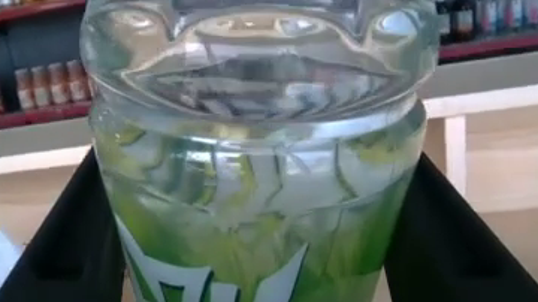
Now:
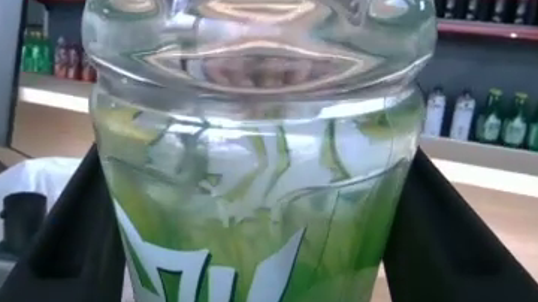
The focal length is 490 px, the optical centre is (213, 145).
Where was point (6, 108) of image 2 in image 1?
out of view
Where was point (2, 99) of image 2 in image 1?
out of view
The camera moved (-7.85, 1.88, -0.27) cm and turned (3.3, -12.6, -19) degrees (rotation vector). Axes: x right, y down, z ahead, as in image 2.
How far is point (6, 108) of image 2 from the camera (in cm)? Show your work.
Match in image 1: out of view, so can't triangulate
Depth ≈ 64.0 cm
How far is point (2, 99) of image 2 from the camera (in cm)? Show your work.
Match in image 1: out of view, so can't triangulate
Depth ≈ 64.1 cm
